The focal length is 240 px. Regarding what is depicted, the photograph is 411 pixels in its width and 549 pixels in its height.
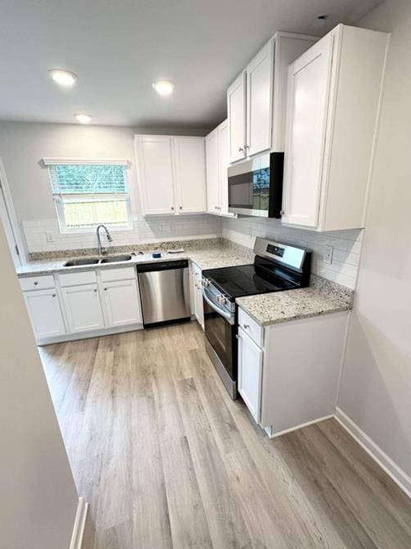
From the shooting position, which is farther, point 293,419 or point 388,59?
point 293,419

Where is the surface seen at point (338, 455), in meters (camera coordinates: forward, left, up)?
(1.55, -0.85, -1.16)

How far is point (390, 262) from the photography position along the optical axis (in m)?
1.30

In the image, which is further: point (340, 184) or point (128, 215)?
point (128, 215)

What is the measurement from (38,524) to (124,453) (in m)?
0.82

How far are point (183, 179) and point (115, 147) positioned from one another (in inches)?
37.0

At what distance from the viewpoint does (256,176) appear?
1.77 meters

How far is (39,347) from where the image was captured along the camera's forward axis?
2900 mm

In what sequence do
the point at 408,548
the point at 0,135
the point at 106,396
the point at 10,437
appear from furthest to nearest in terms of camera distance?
the point at 0,135, the point at 106,396, the point at 408,548, the point at 10,437

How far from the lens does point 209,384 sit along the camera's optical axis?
221 cm

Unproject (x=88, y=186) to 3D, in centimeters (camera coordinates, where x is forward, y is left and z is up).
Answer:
(318, 150, 114)

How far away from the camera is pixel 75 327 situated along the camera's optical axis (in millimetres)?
2973

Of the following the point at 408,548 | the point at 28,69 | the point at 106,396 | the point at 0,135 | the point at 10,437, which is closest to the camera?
the point at 10,437

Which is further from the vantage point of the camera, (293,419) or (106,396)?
(106,396)

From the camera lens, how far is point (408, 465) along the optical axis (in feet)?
4.36

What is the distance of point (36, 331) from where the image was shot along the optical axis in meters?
2.86

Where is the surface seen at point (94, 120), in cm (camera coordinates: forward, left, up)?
(282, 127, 176)

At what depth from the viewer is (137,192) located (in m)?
3.32

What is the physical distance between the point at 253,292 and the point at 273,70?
140cm

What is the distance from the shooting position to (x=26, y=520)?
82cm

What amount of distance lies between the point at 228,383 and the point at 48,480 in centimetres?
133

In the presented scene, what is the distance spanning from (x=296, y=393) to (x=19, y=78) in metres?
3.00

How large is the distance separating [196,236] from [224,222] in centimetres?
46
